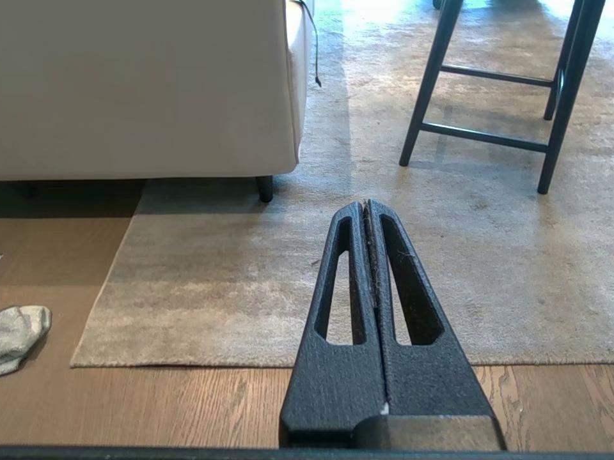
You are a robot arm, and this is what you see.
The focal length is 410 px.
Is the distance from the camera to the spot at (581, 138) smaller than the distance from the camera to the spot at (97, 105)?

No.

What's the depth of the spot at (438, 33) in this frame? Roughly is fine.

About 36 inches.

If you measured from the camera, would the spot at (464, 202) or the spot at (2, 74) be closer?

The spot at (2, 74).

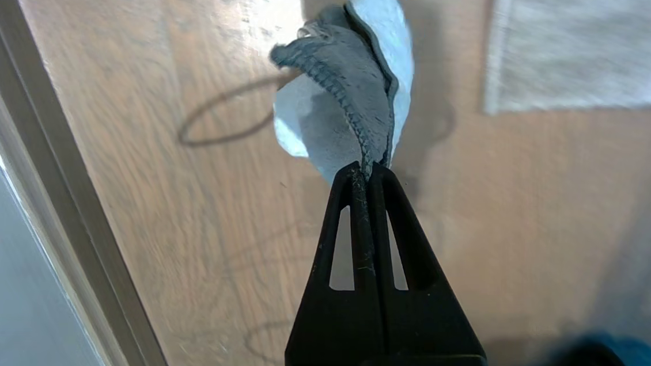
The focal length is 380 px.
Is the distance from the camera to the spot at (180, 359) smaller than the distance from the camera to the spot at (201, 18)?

No.

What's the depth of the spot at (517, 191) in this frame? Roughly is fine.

About 16 inches.

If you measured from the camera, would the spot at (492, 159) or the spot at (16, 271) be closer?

The spot at (16, 271).

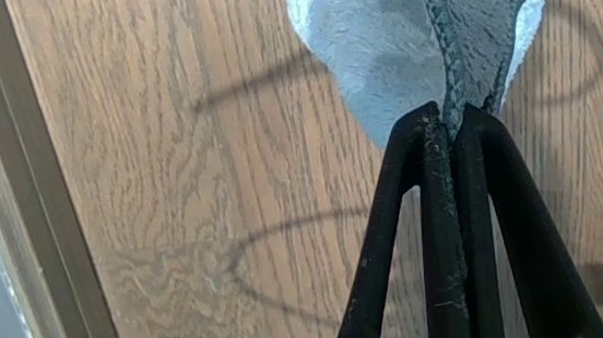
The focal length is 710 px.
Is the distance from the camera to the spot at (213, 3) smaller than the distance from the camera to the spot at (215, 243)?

Yes.

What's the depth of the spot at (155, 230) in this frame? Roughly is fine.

About 21 inches.

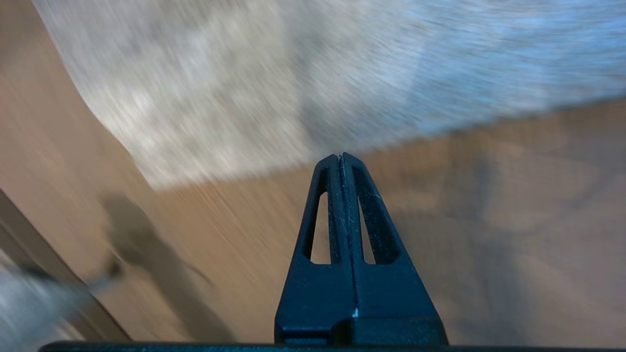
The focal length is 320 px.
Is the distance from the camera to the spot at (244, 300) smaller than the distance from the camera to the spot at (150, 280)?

Yes.

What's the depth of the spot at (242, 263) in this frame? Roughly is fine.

About 16 inches.

